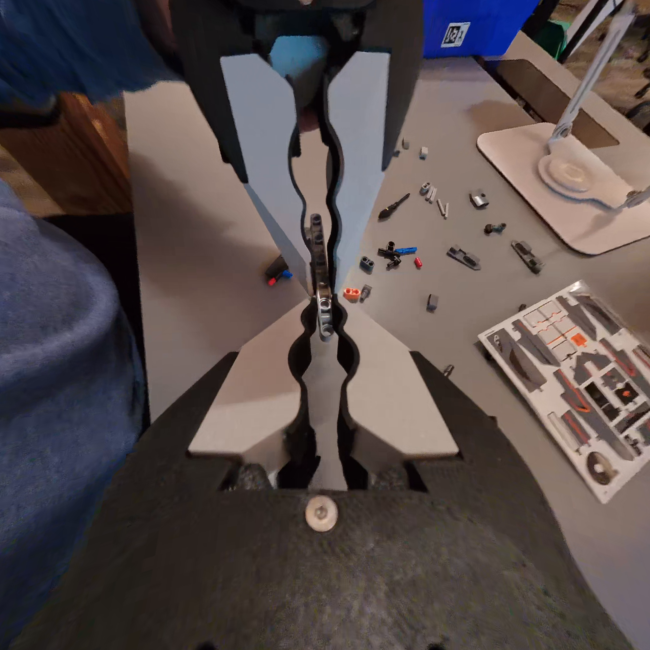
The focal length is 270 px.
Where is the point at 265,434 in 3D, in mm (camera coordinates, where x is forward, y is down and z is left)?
(67, 27, 15)

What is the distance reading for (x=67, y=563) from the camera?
0.510 ft

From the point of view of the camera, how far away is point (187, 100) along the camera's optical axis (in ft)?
1.202

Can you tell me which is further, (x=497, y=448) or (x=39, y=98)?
(x=39, y=98)

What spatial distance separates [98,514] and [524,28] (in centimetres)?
288.6

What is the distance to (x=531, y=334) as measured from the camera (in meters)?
0.257

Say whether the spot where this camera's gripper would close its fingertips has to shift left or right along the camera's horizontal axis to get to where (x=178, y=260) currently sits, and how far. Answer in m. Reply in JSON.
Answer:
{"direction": "left", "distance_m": 0.141}

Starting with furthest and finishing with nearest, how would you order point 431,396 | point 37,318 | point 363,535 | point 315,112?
point 37,318 → point 315,112 → point 431,396 → point 363,535

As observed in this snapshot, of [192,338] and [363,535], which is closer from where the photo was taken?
[363,535]

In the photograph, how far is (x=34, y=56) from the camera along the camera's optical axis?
18.7 centimetres

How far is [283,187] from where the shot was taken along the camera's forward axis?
0.120m

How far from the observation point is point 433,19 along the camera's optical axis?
1.401 ft

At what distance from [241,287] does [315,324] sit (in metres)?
0.155

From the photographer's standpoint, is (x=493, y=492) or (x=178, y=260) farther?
(x=178, y=260)

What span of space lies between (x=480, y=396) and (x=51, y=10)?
0.393m

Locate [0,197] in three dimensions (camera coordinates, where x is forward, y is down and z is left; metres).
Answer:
(0.201, -0.094, 0.239)

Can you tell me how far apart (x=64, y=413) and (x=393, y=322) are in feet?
0.821

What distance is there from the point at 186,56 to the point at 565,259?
38.9 centimetres

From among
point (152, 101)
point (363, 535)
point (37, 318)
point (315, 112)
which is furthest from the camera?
point (152, 101)

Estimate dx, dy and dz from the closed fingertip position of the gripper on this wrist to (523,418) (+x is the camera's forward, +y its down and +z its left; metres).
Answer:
(0.077, 0.094, -0.166)

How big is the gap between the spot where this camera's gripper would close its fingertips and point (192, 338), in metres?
0.141

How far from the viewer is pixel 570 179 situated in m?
0.354

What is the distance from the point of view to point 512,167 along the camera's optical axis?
0.368 meters

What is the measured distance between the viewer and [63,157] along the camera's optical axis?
567mm

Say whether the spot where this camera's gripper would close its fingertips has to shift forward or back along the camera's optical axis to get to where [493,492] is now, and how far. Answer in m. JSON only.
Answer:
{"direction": "back", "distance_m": 0.096}

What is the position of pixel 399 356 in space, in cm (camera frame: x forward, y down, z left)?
(9.3, 1.1, -2.5)

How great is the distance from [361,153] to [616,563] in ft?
1.034
